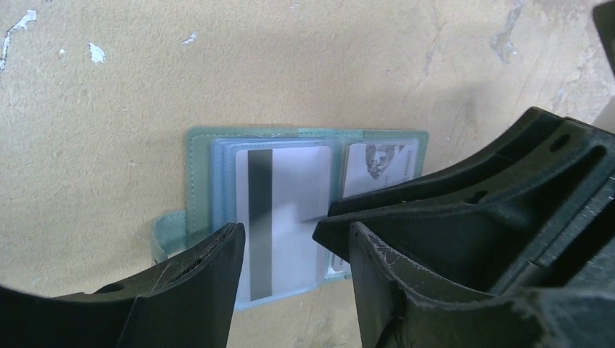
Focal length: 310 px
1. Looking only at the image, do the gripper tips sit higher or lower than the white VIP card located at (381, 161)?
lower
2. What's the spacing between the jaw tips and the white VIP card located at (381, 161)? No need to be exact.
~8 centimetres
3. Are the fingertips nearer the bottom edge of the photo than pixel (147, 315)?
no
